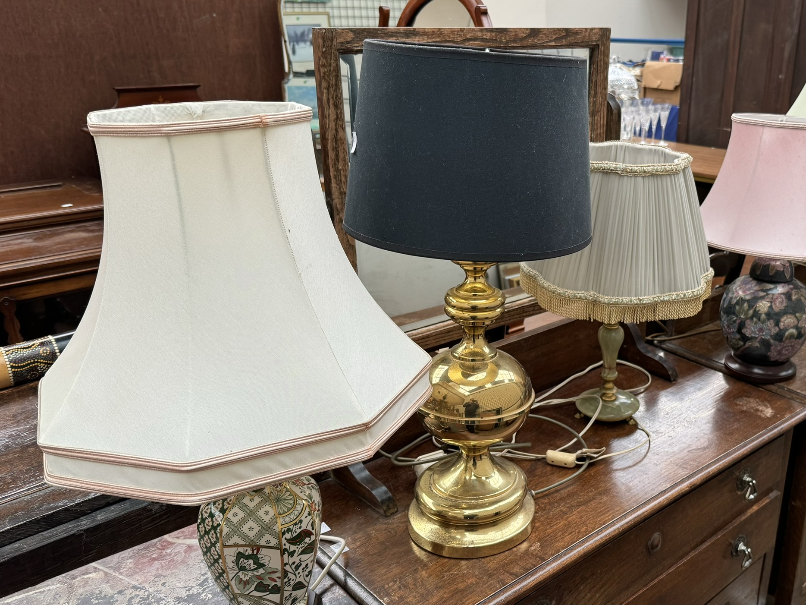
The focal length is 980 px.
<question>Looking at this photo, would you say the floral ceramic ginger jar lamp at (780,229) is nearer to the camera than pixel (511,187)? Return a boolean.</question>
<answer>False</answer>
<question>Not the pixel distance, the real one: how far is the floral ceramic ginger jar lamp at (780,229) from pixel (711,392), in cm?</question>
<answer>36.5</answer>
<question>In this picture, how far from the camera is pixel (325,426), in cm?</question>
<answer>109.7</answer>
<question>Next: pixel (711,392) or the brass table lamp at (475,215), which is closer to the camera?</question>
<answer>brass table lamp at (475,215)</answer>
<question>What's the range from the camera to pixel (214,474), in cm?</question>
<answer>105.9</answer>
